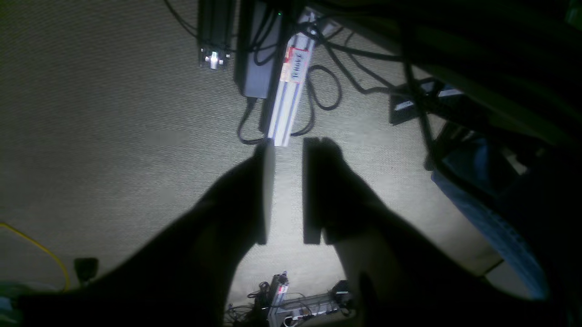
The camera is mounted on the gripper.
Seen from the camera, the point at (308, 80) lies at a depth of 65.5 centimeters.
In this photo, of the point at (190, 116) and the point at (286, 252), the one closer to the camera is the point at (190, 116).
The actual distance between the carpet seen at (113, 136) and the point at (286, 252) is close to 83.1 centimeters.
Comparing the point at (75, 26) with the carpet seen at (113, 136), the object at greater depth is the carpet seen at (113, 136).
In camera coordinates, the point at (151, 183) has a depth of 74.5 centimeters.
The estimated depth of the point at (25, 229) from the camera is 74.5 centimeters.
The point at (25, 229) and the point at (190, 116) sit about 65.8 centimeters from each other.
